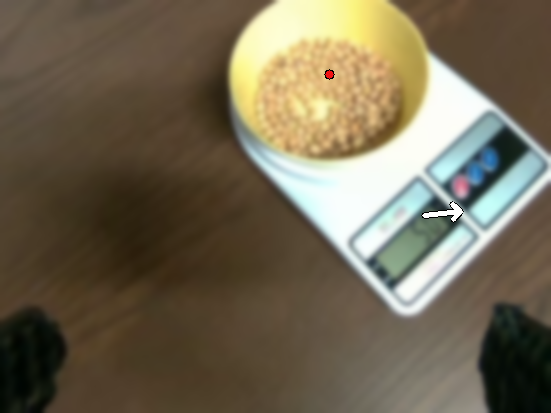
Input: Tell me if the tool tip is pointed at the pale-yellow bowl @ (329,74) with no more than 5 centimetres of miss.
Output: yes
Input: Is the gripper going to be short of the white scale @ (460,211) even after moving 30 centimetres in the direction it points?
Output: no
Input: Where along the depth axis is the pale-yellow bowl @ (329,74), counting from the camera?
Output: Around 31.1 centimetres.
